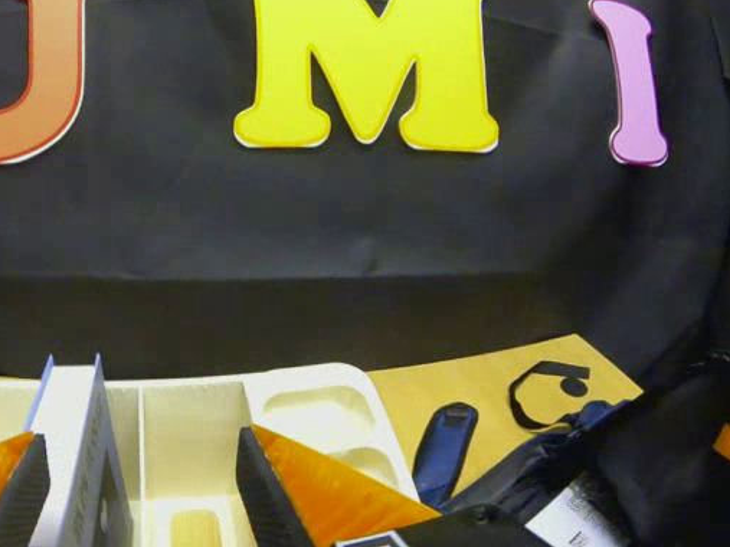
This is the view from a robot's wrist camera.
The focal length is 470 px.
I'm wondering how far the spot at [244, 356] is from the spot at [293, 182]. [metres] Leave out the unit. 0.25
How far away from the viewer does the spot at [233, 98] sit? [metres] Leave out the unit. 0.44
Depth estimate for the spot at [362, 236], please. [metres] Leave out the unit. 0.54
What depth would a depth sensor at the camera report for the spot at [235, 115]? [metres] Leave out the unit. 0.44
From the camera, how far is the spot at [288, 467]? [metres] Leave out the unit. 0.12
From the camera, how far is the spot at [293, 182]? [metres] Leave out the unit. 0.49
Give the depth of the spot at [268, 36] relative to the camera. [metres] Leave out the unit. 0.42
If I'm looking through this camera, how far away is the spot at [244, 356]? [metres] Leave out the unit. 0.55
